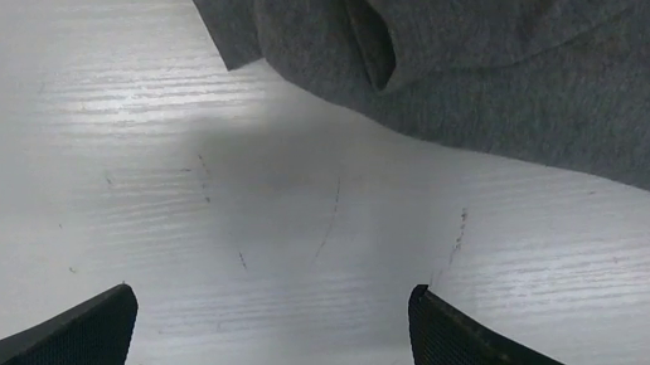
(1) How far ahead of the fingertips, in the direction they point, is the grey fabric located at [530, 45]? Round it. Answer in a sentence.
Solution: In the gripper's forward direction, the gap from the tips to the grey fabric located at [530, 45] measures 0.09 m.
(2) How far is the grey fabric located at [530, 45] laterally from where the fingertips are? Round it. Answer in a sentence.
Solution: Relative to the jaws, the side-to-side position of the grey fabric located at [530, 45] is 0.10 m right.
